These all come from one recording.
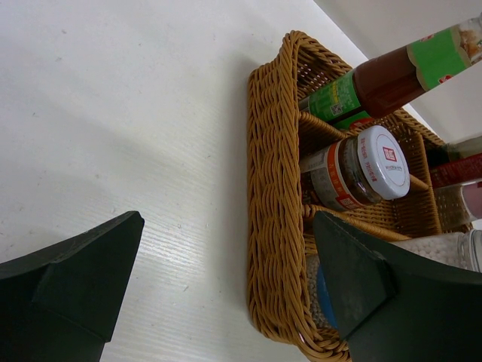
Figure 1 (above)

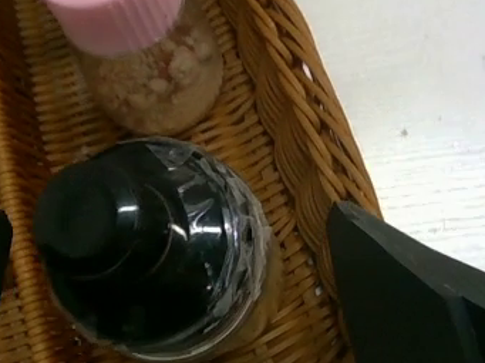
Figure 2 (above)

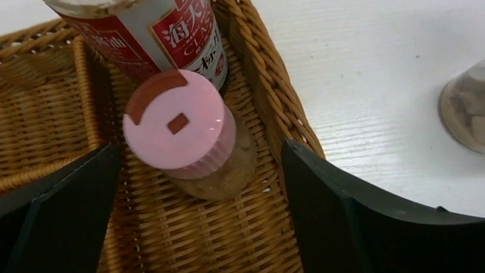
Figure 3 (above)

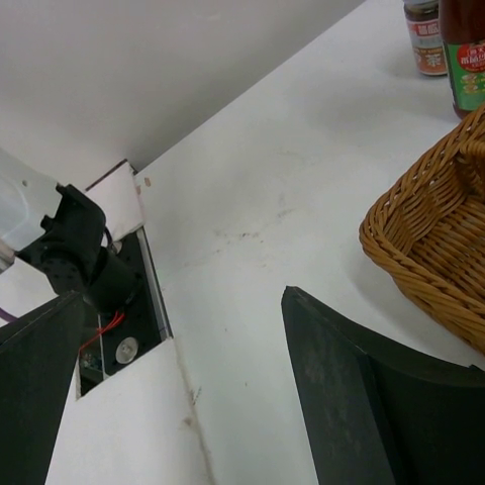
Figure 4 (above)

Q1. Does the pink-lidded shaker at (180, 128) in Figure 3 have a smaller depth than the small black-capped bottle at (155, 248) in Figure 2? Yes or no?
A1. No.

